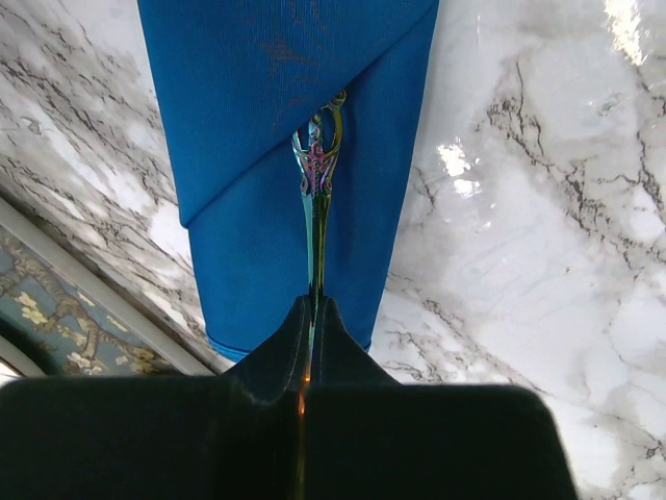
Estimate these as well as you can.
**Question:** the depth at the surface at <237, 24> (inches)?
**Answer:** approximately 4.6 inches

**Question:** What's the camera depth reading for the surface at <343, 301> (inches)?
**Answer:** approximately 6.7 inches

**Question:** How far back from the lens is the surface at <107, 38> (inches)?
**Answer:** approximately 5.3 inches

**Question:** i need the depth for the surface at <630, 321>
I need it in inches.
**Answer:** approximately 7.1 inches

**Question:** Estimate how far from the lens the surface at <30, 16> is. I need it in inches.
**Answer:** approximately 5.3 inches

**Question:** How far is the surface at <630, 321> to the surface at <343, 301> (inches)?
**Answer:** approximately 5.1 inches

